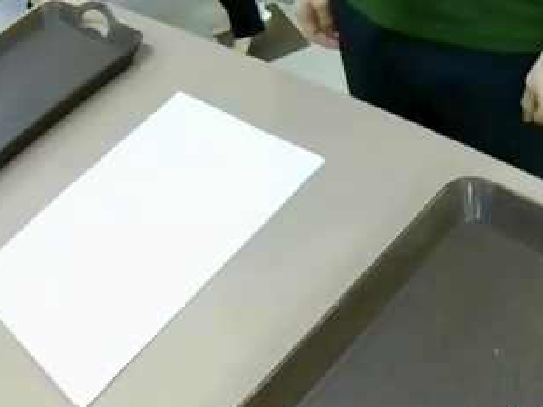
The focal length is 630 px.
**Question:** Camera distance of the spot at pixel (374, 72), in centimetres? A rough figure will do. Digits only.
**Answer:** 82

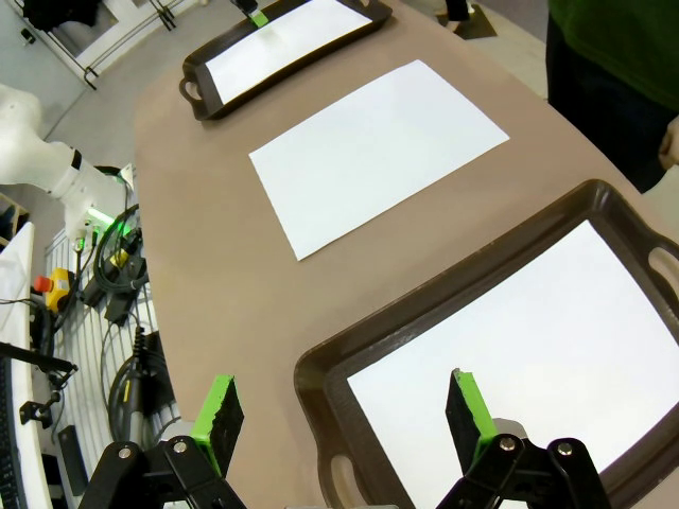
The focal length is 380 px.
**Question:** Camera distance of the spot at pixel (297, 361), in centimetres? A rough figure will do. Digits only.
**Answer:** 36

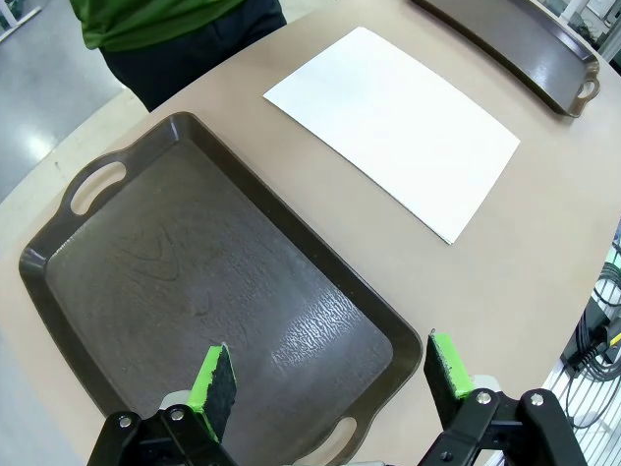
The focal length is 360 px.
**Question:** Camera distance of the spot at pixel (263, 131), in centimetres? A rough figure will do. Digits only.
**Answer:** 42

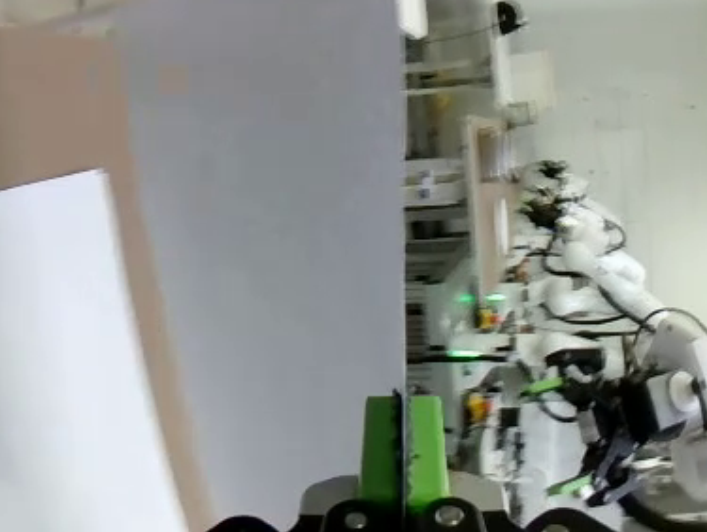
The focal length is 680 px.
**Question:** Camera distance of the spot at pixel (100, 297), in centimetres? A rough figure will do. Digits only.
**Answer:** 37

